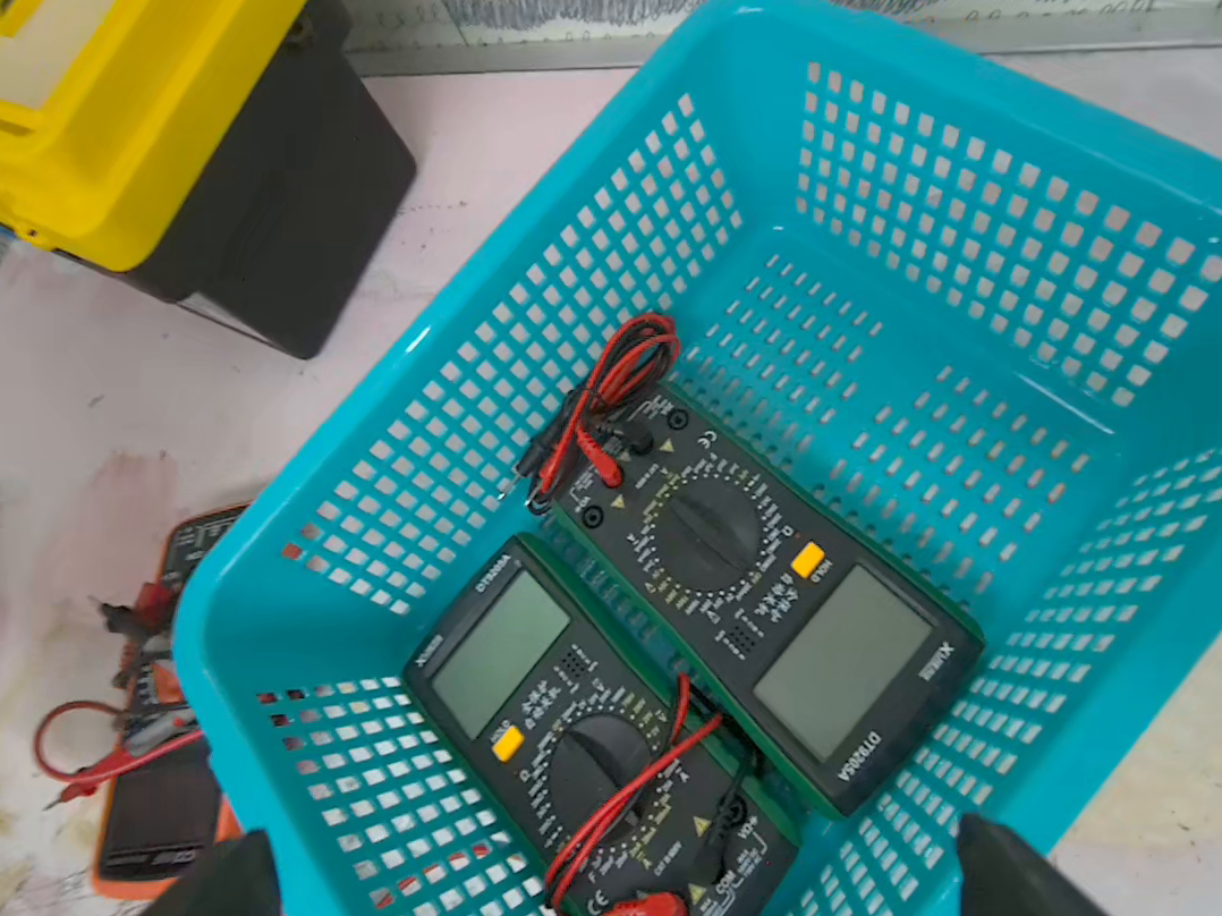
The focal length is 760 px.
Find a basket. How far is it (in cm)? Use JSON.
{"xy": [1069, 358], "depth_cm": 30.7}
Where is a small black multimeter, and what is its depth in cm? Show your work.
Location: (834, 656)
Endpoints: (698, 665), (826, 512)
Size in pixels = √((826 - 698)² + (665 - 512)²) = 199 px
Real size ≈ 7.7 cm
Depth = focal length × real size / size in pixels = 760 × 7.7 / 199 = 29.4 cm
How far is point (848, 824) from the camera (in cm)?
28.6
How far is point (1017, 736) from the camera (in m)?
0.22
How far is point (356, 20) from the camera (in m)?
0.55
